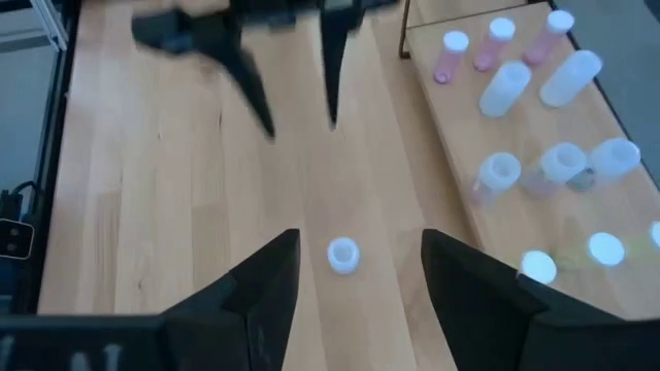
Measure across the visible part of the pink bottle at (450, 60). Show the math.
True span ≈ 6.4 cm
Edge pixels: (445, 82), (458, 31)
Span in pixels = √((458 − 445)² + (82 − 31)²) = 53 px
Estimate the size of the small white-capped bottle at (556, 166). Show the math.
True span ≈ 6.5 cm
Edge pixels: (526, 190), (580, 148)
Span in pixels = √((580 − 526)² + (190 − 148)²) = 68 px
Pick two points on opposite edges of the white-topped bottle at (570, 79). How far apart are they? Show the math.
True span ≈ 3.2 cm
Edge pixels: (558, 68), (581, 89)
Span in pixels = √((581 − 558)² + (89 − 68)²) = 31 px
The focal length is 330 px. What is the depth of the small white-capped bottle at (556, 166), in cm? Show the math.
Depth = focal length × true span / span in pixels = 330 × 6.5 / 68 = 31.5 cm
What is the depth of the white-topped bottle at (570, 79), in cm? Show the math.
Depth = focal length × true span / span in pixels = 330 × 3.2 / 31 = 34.1 cm
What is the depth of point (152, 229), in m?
0.421
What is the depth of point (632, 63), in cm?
147.7
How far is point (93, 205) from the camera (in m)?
0.439
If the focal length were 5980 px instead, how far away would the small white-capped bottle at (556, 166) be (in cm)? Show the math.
Depth = focal length × true span / span in pixels = 5980 × 6.5 / 68 = 571.6 cm
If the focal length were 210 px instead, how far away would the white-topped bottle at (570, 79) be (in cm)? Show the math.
Depth = focal length × true span / span in pixels = 210 × 3.2 / 31 = 21.7 cm
